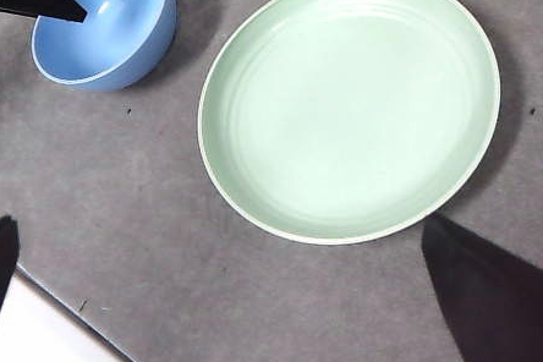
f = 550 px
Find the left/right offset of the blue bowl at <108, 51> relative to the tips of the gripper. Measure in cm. left: 10.3
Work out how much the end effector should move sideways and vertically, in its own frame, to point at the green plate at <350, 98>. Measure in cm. right: 9.0, then down: 6.6
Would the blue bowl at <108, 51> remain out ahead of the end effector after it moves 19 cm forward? yes
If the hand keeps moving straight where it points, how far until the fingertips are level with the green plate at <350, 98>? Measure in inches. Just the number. 10.0
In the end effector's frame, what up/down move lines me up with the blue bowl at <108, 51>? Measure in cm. down: 7.0
